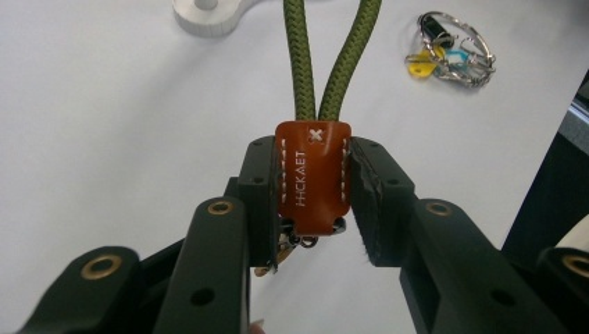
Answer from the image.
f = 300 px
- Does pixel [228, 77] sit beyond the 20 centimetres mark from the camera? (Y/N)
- Y
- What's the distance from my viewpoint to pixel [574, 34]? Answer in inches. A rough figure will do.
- It's 14 inches away.
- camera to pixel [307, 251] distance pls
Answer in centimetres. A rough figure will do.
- The camera is 22 centimetres from pixel [307, 251].
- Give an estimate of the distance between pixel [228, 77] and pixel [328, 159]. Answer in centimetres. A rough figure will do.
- Roughly 19 centimetres.
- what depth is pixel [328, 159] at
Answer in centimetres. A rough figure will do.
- Somewhere near 10 centimetres.
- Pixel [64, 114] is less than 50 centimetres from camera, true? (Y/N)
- Y
